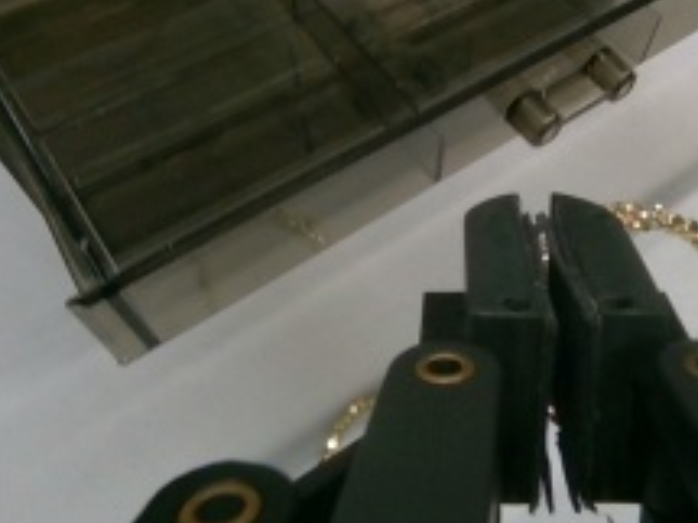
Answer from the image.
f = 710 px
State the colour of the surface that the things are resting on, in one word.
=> White
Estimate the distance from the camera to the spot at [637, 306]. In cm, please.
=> around 7.5 cm
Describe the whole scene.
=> A black robotic gripper with its jaws close together reaches in from the bottom right, with parts of a shiny gold chain visible on either side of it. At the upper left is a see-through, smoky-tinted box with a handle-like fitting on its side. Everything is on a plain white surface.
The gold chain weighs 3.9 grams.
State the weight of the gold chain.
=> 3.9 grams
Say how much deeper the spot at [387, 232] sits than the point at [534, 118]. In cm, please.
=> around 8.8 cm
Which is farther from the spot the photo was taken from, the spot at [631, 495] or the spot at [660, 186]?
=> the spot at [660, 186]
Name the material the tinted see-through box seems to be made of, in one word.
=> Plastic
